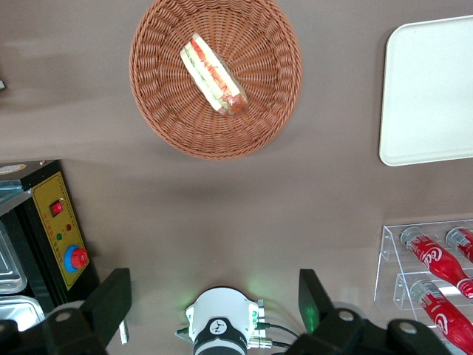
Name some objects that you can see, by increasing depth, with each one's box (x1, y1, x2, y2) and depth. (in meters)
- wrapped sandwich: [180, 33, 248, 115]; 0.445 m
- brown wicker basket: [130, 0, 302, 160]; 0.501 m
- red soda bottle: [410, 281, 473, 355]; 0.529 m
- black and yellow machine: [0, 160, 99, 314]; 0.542 m
- red soda bottle: [401, 227, 473, 299]; 0.559 m
- white tray: [379, 16, 473, 166]; 0.564 m
- clear acrylic rack: [375, 220, 473, 354]; 0.709 m

